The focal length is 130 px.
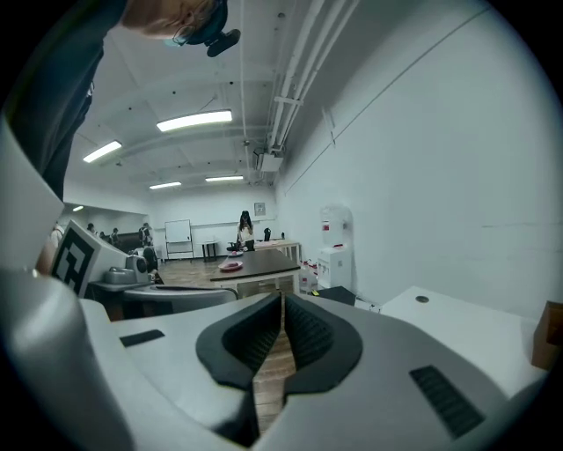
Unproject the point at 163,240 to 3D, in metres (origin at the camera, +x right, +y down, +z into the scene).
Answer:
(-4.912, 0.569, 4.388)

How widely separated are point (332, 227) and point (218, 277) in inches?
47.63

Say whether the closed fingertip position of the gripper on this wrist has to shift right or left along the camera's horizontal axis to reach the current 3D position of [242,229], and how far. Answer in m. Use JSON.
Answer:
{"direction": "left", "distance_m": 0.983}

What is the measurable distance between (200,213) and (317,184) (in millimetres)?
4636

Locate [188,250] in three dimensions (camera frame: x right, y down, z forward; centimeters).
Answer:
(-373.1, 97.0, 461.8)

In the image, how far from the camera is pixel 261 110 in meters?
2.262

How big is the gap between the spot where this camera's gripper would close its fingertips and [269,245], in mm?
2834

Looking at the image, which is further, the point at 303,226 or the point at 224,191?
the point at 224,191

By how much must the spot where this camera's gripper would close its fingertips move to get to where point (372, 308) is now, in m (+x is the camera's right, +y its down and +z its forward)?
(0.274, 0.193, 0.208)

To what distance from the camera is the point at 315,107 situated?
5.455 feet

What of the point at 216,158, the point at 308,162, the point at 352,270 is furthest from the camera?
the point at 216,158

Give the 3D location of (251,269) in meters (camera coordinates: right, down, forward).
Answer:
(-0.311, 0.425, 1.267)

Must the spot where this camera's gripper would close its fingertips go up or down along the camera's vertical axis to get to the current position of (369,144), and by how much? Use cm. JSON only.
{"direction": "up", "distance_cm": 77.9}

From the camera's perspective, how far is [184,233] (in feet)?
14.959

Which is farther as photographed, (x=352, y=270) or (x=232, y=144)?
(x=232, y=144)

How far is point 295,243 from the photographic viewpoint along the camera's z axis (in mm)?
2965

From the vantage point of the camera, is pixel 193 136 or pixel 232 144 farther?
pixel 232 144

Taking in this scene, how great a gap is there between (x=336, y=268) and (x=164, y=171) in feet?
18.577

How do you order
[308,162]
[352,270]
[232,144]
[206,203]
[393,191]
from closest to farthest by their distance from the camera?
[393,191] → [352,270] → [308,162] → [232,144] → [206,203]

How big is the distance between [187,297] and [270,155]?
3.314m

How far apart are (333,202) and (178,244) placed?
573.4 centimetres

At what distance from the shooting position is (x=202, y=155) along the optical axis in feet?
10.803

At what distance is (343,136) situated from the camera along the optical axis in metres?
1.252

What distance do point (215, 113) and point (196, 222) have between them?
4.300 metres

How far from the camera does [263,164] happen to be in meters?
3.308

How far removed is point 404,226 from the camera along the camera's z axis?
75.8cm

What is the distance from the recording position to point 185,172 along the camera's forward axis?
3721 millimetres
